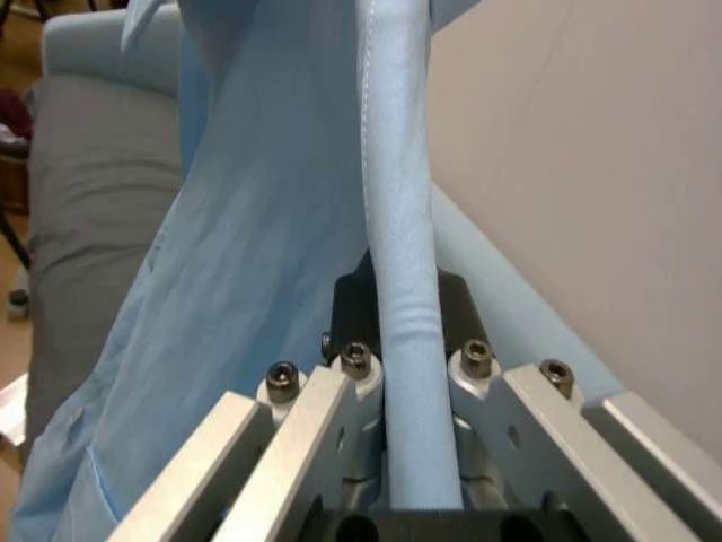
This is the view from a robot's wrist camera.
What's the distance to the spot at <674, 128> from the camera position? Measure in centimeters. 50.7 cm, roughly.
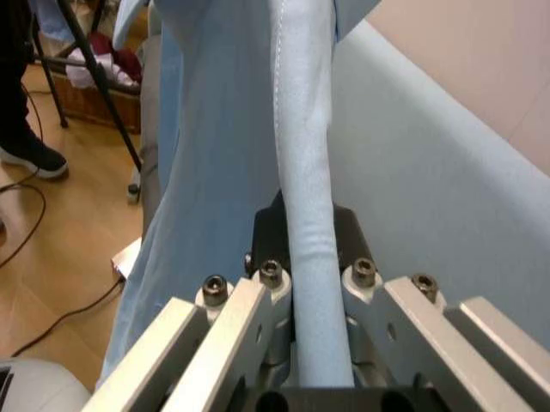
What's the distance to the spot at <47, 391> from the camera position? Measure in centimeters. 57.1 cm, roughly.
